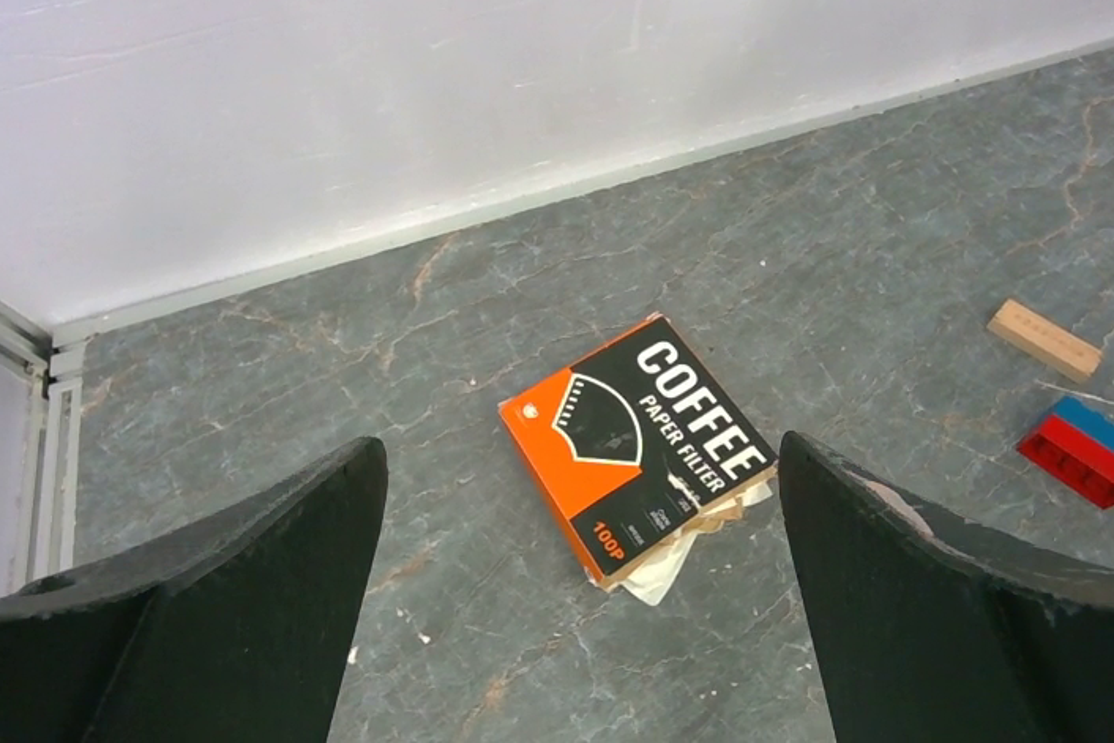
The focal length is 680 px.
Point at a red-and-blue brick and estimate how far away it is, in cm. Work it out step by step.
Pixel: (1095, 458)
Opposite edges: (1066, 484), (1109, 422)
Span in pixels = sqrt((1109 - 1066)**2 + (484 - 422)**2) = 75 px
Physical span ~ 4.9 cm
Depth = focal length * physical span / span in pixels = 680 * 4.9 / 75 = 44.4 cm
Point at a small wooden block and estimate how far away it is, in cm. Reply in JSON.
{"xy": [1021, 325], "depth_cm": 50.4}
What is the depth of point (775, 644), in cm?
42.4
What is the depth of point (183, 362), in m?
0.549
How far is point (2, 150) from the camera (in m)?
0.452
